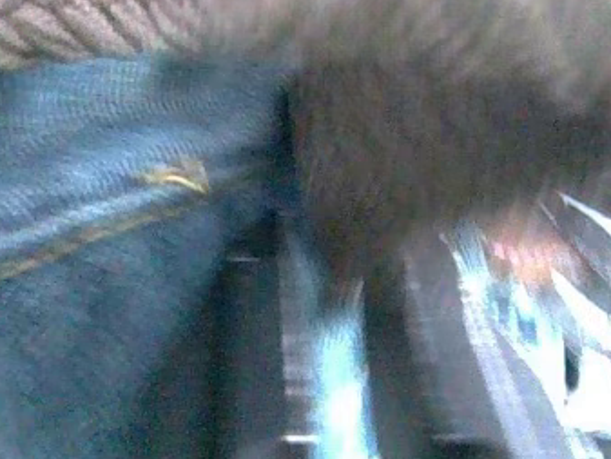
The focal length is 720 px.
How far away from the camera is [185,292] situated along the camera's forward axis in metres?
0.08

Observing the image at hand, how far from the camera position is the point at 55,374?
0.08 metres

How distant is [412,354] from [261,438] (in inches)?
0.64

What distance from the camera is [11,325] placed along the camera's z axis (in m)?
0.07

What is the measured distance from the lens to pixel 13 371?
0.242 feet

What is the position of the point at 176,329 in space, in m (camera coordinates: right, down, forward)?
(-0.015, 0.011, 0.082)

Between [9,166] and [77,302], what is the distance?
0.053 ft

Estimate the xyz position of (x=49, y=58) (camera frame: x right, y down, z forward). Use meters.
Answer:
(-0.025, -0.017, 0.069)

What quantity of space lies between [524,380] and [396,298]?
0.01 m

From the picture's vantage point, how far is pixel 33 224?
74mm

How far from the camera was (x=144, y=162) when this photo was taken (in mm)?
82

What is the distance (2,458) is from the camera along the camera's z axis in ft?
0.24

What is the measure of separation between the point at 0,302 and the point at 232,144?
0.107 feet

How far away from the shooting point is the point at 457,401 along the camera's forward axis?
6.6 centimetres

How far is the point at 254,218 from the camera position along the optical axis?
89 mm

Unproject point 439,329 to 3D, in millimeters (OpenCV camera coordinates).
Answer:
(13, 10, 71)

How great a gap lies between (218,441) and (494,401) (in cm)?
2.5
